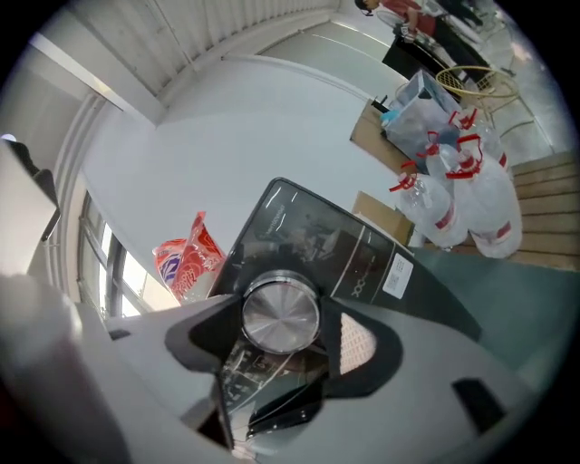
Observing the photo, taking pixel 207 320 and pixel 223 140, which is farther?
pixel 223 140

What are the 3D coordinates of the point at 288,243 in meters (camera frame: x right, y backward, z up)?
(0.003, -0.113, -0.010)

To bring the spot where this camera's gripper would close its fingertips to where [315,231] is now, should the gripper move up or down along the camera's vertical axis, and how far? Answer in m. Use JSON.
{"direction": "up", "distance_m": 0.053}

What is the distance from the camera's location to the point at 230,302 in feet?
0.26

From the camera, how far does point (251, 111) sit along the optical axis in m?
0.85

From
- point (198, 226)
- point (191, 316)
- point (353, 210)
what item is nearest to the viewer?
point (191, 316)

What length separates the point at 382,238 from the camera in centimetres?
11.3

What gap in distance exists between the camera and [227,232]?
854 mm

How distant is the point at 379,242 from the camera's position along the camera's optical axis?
112mm

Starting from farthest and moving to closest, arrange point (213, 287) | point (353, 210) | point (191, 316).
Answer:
point (353, 210) > point (213, 287) > point (191, 316)

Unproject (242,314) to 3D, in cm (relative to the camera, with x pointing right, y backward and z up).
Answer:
(-3.1, -8.7, -5.9)

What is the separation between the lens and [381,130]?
82.4cm

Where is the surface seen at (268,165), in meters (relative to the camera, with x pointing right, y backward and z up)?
(-0.112, -0.856, 0.440)

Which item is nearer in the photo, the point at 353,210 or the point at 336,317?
the point at 336,317

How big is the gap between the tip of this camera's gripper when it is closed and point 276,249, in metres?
0.04

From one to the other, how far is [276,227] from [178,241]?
13.54 inches

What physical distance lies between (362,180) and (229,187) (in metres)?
0.93

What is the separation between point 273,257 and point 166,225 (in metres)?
1.15

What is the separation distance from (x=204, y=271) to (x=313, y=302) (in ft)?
0.62

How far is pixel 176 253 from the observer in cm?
26.7

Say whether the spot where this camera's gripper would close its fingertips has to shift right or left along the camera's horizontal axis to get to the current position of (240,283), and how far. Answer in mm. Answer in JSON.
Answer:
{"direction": "left", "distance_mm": 32}

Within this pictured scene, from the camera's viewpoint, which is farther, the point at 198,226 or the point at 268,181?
the point at 268,181

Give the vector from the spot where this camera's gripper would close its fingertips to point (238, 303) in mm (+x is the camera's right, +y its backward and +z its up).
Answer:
(-25, 22, 4)

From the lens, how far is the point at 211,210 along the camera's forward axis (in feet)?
2.78

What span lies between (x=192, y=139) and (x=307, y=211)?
1257mm

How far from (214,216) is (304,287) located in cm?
91.6

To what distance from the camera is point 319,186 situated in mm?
868
